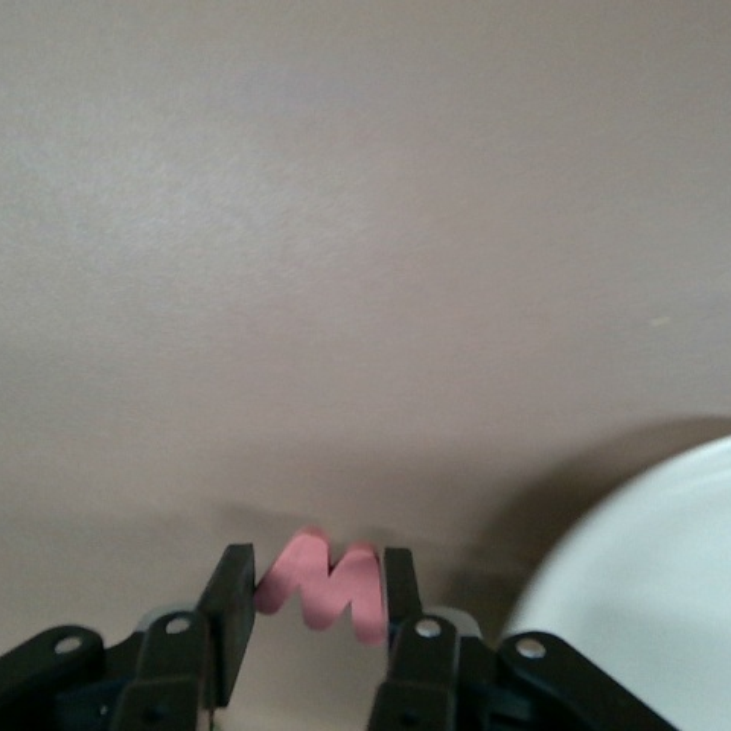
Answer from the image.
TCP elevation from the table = 0.034 m
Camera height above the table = 0.196 m
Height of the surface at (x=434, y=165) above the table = 0.000 m
